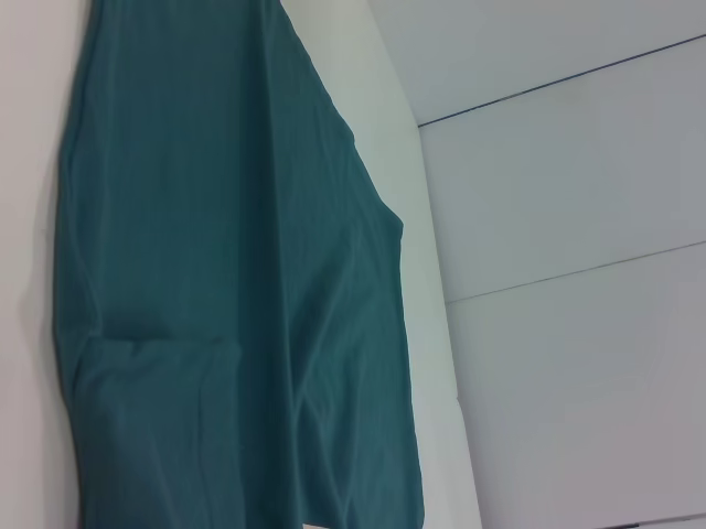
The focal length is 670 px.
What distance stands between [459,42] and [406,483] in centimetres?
82.7

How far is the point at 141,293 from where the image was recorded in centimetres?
28.9

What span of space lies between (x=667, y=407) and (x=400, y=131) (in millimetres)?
575

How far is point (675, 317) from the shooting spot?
980mm

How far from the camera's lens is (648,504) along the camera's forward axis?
0.89 m

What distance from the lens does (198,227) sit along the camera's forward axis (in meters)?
0.35

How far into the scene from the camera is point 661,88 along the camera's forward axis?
3.818ft

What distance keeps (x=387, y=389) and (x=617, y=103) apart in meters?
0.81

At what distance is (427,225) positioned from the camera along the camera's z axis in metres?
1.14

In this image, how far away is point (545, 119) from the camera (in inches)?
48.21

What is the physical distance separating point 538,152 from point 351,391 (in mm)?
815

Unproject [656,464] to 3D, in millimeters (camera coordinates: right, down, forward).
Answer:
(414, 261, 905)

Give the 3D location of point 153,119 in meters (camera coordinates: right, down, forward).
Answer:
(-0.096, -0.075, 0.336)

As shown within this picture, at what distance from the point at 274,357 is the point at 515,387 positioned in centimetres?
72.1

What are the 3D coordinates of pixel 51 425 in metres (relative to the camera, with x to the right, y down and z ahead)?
(-0.099, 0.053, 0.229)

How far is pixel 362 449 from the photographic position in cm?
51.0

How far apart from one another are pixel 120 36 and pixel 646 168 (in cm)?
98.6

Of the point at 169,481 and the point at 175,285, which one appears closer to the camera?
the point at 169,481

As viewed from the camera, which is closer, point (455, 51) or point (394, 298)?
point (394, 298)

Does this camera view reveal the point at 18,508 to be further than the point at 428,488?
No

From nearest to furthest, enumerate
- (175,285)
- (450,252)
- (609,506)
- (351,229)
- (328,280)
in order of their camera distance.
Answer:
1. (175,285)
2. (328,280)
3. (351,229)
4. (609,506)
5. (450,252)

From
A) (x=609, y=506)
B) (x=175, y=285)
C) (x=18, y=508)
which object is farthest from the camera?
(x=609, y=506)

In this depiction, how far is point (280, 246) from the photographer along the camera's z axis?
41.8 centimetres
